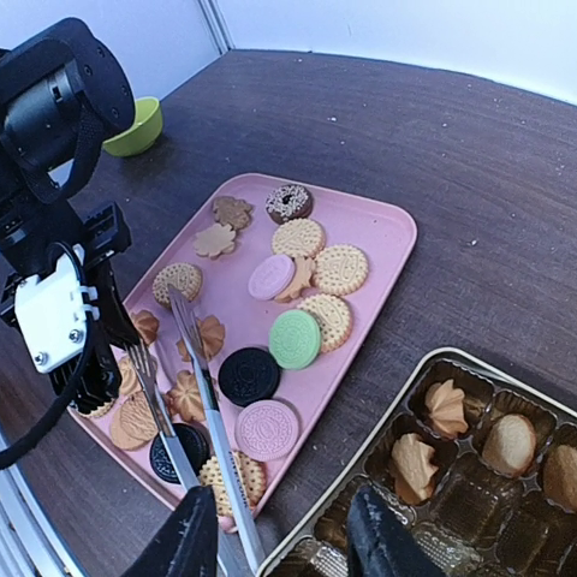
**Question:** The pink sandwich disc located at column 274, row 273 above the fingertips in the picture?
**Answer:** Yes.

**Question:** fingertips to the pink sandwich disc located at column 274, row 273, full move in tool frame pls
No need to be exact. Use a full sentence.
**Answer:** Go 2 millimeters to the left, 40 millimeters down and 252 millimeters forward.

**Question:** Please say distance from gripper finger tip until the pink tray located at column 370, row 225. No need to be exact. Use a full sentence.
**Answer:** The pink tray located at column 370, row 225 lies roughly 301 millimeters from the fingertips.

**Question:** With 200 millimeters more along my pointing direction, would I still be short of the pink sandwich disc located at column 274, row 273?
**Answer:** Yes

